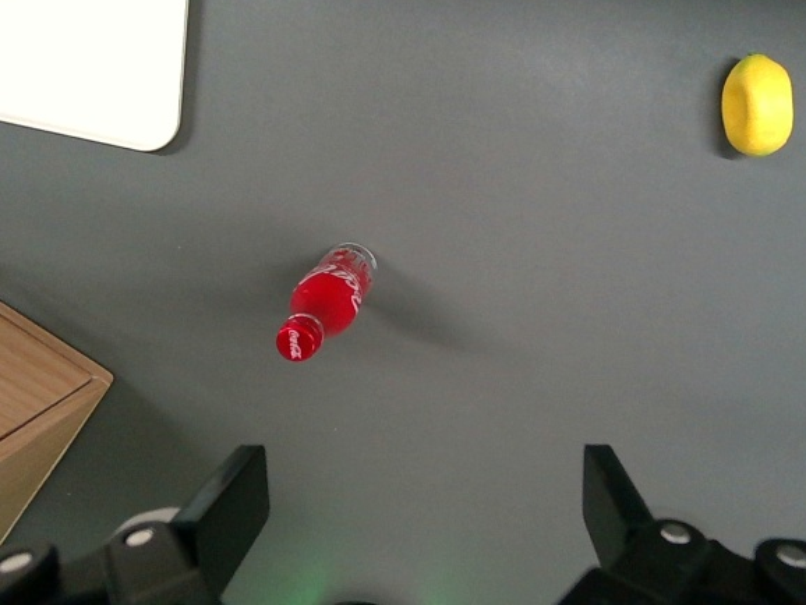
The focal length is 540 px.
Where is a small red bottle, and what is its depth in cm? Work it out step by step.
Pixel: (327, 299)
Endpoints: (302, 280), (348, 324)
Apparent size = sqrt((348 - 302)^2 + (324 - 280)^2) = 64 px
Actual size: about 5.0 cm
Depth = focal length * actual size / apparent size = 540 * 5.0 / 64 = 42.2 cm
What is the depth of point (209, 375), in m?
0.575
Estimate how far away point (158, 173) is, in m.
0.516
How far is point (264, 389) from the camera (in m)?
0.579
